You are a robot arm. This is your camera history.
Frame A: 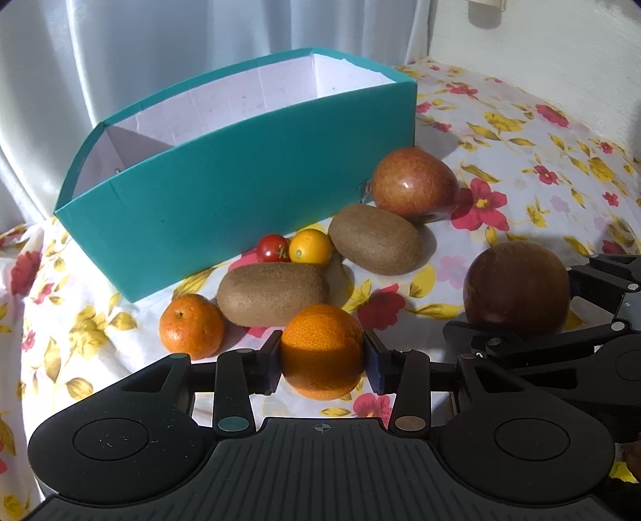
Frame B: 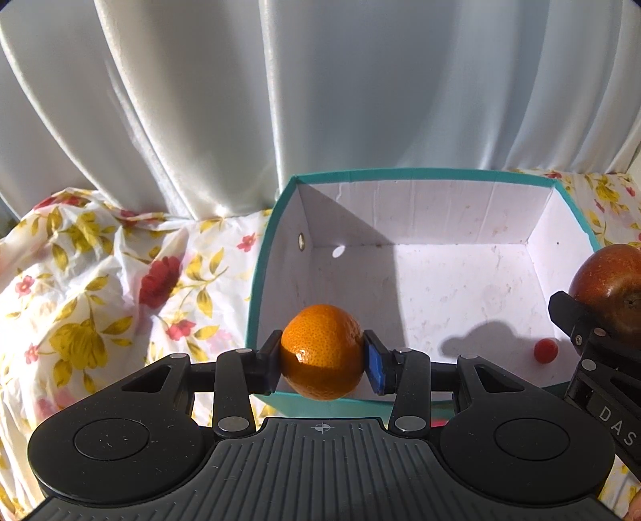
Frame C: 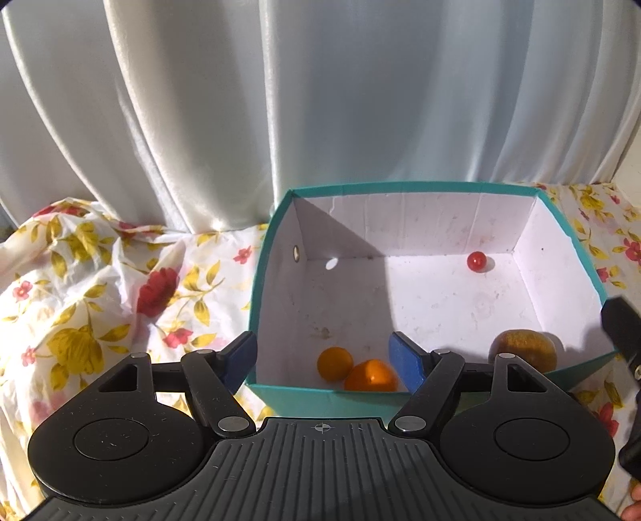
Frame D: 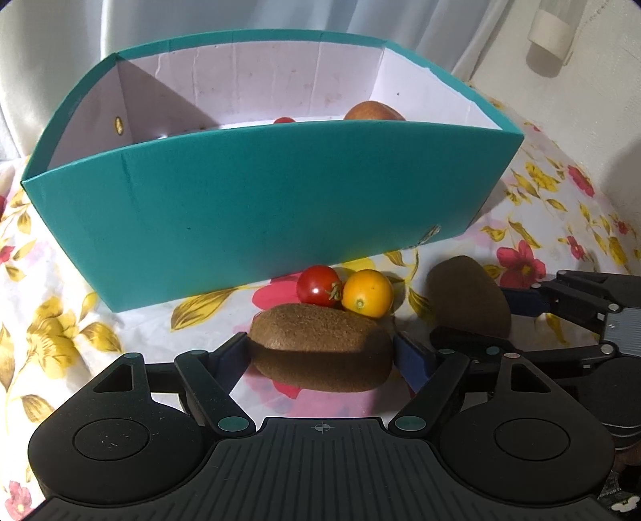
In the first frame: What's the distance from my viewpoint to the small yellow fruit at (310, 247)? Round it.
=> Roughly 8 inches.
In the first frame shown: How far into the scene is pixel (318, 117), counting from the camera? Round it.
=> 7 inches.
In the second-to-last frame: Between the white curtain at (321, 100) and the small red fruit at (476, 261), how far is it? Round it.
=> Looks like 10 inches.
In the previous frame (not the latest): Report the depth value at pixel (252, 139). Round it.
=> I'd say 13 inches.
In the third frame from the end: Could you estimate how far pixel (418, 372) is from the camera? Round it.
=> Roughly 3 inches from the viewpoint.
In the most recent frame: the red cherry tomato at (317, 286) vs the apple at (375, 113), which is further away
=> The apple is further.
